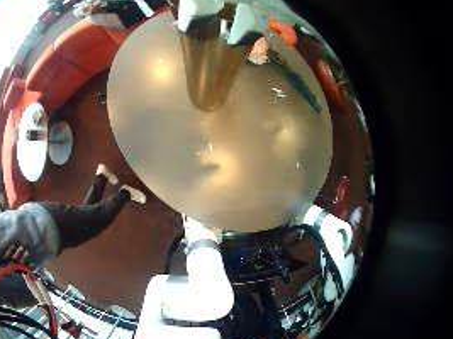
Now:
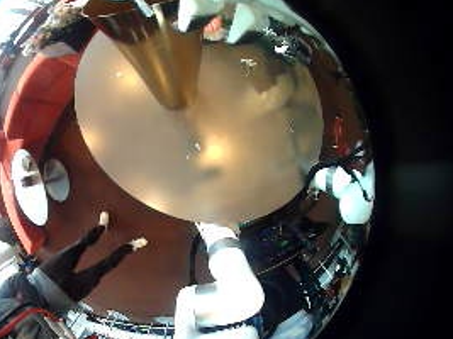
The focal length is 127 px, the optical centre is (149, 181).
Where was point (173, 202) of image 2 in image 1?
[172, 190]
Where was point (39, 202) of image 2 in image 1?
[37, 159]
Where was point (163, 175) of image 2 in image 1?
[170, 164]
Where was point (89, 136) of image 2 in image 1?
[114, 107]
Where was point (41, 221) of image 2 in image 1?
[33, 177]
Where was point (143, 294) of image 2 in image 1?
[107, 278]
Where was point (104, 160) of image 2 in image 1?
[119, 133]
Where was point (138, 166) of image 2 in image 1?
[149, 149]
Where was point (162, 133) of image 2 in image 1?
[182, 126]
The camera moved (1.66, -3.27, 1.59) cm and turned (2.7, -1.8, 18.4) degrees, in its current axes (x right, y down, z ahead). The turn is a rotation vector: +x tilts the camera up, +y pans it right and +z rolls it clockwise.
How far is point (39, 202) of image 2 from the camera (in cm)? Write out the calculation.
In image 1: (37, 159)
Lens distortion: too large to triangulate
Estimated depth ≈ 103.2 cm
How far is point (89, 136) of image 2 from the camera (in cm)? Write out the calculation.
In image 1: (114, 107)
Lens distortion: too large to triangulate
Estimated depth ≈ 36.5 cm
